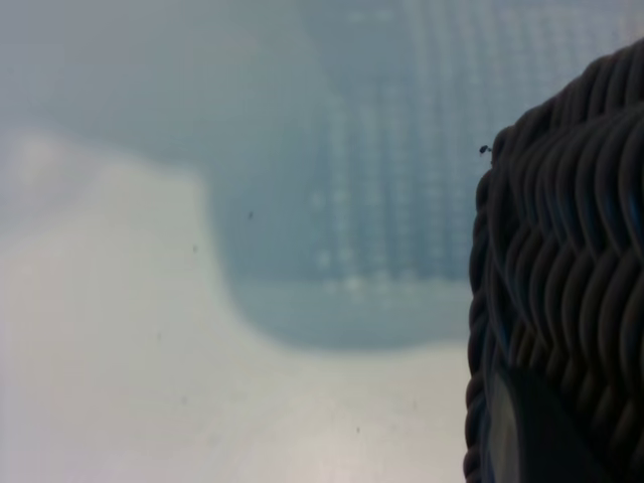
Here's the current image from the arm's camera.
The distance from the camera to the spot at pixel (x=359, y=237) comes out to 154 millimeters.
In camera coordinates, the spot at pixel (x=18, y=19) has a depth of 133 millimeters.
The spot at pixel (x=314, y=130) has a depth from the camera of 149 millimeters.
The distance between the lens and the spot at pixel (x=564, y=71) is 161 millimeters.
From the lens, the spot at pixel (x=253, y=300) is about 150 millimeters away.
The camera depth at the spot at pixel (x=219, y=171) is 145 millimeters.
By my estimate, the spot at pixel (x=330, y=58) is 147 millimeters from the camera.
